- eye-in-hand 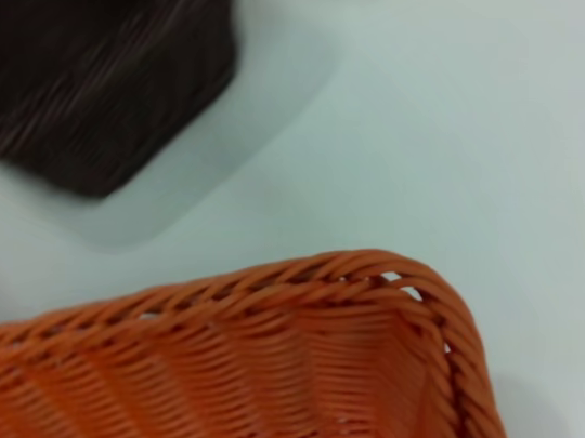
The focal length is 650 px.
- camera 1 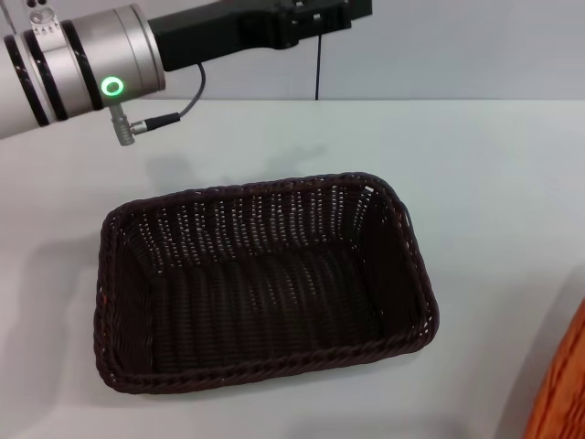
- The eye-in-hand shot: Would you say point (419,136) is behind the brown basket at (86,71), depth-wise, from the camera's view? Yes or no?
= yes
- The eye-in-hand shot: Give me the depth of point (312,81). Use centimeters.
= 40.8
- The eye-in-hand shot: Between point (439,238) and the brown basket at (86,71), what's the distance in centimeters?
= 19.3
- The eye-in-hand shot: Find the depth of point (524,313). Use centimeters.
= 32.4
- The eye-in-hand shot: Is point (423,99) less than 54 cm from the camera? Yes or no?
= yes
